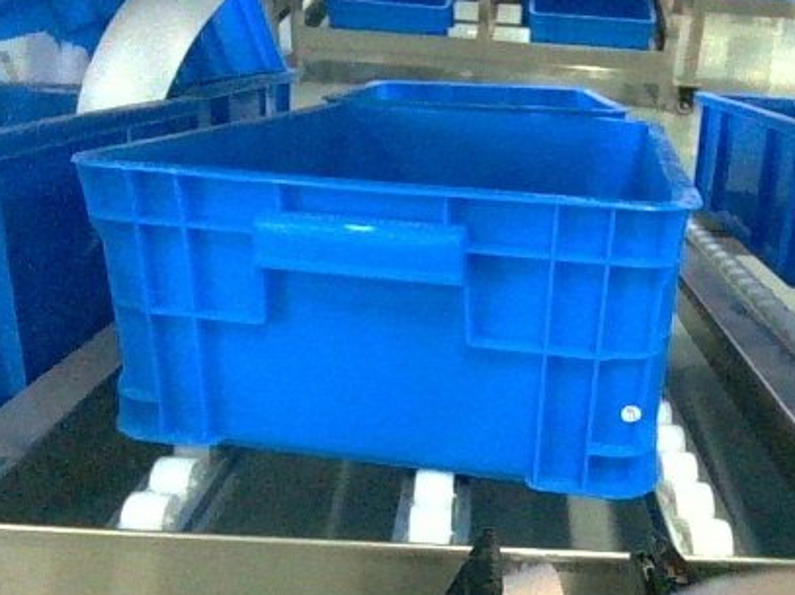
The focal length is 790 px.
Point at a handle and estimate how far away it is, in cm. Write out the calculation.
Pixel: (370, 248)
Endpoints: (255, 239), (463, 257)
Span in pixels = sqrt((463 - 255)^2 + (257 - 239)^2) = 209 px
True span ≈ 10.1 cm
Distance from the camera = focal length * true span / span in pixels = 790 * 10.1 / 209 = 38.2 cm
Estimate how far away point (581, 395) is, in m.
0.400
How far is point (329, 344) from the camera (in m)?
0.406
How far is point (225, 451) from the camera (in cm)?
47.9
